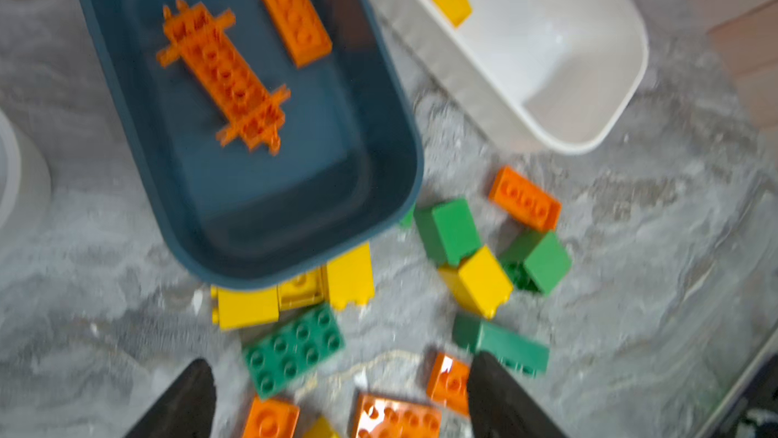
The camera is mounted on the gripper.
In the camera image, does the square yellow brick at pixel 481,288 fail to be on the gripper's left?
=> Yes.
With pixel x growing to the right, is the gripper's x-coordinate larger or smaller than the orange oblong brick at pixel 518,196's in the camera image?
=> Smaller.
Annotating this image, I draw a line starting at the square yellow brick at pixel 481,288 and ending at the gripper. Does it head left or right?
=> Left.
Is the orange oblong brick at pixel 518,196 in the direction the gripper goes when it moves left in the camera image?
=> No.
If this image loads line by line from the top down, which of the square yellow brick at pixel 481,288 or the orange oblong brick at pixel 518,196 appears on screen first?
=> The orange oblong brick.
